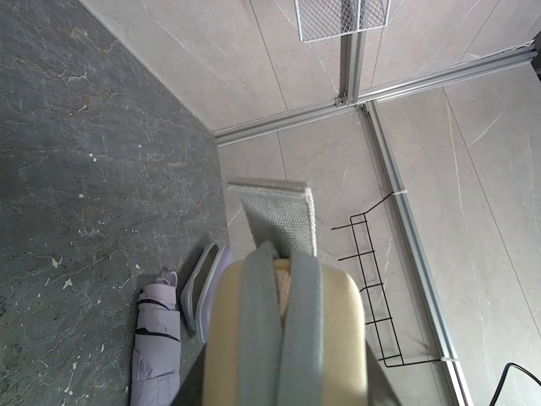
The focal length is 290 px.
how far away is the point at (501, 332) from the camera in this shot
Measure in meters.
0.692

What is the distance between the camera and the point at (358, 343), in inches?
3.0

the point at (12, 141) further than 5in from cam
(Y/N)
Y.

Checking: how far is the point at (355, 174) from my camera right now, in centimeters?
83.1

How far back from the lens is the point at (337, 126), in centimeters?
86.5

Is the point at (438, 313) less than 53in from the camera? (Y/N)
Y.

